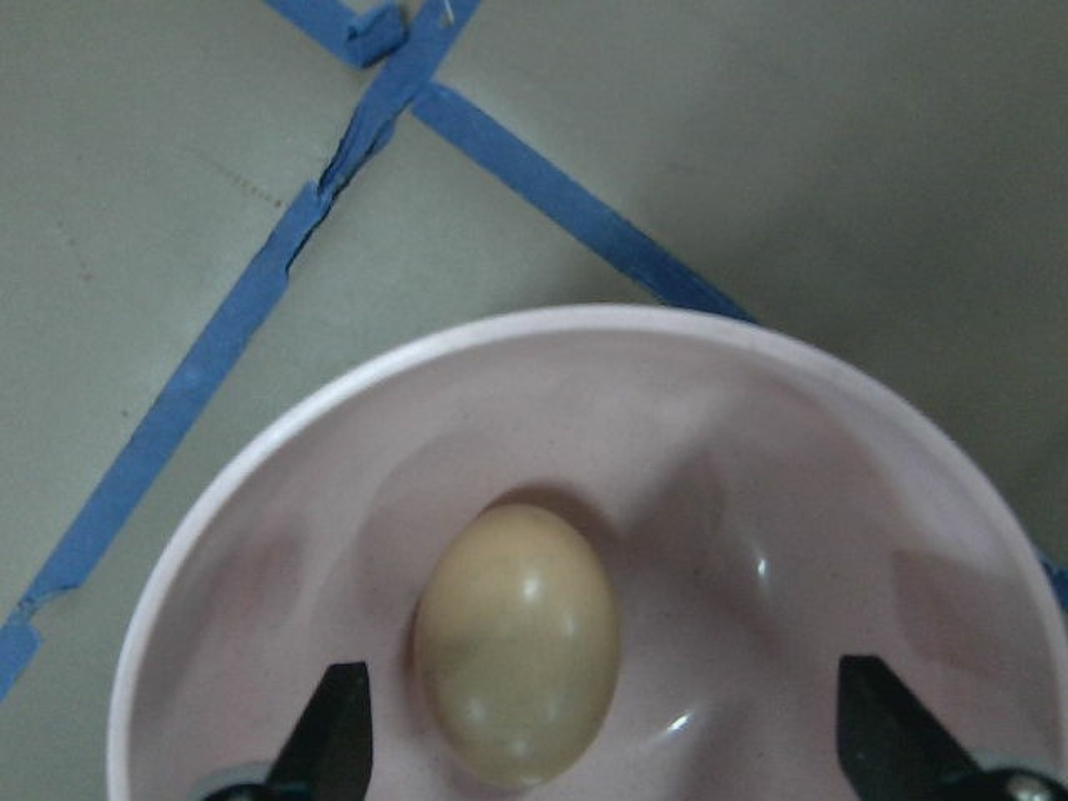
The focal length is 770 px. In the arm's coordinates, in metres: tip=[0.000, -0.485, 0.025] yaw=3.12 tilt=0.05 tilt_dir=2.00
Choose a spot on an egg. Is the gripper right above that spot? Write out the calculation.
Egg: at (518, 618)
Going straight down, the gripper lands at: (598, 680)
Gap right in the image ≈ -0.016 m
Gap up in the image ≈ 0.017 m
Image right, in the arm's axes = (cos(yaw), sin(yaw)) = (cos(3.12), sin(3.12)) = (-1.000, 0.022)
Image up, in the arm's axes = (-sin(yaw), cos(yaw)) = (-0.022, -1.000)
Move = gap right × image right + gap up × image up = -0.016 × (-1.000, 0.022) + 0.017 × (-0.022, -1.000) = (0.016, -0.017) m
Goal = tip + move = (0.000, -0.485) + (0.016, -0.017) = (0.016, -0.502) m
Length of the move = √(0.016² + (-0.017)²) = 0.023 m
Lined up (within 0.02 m)? 0.023 ≥ 0.02, so no
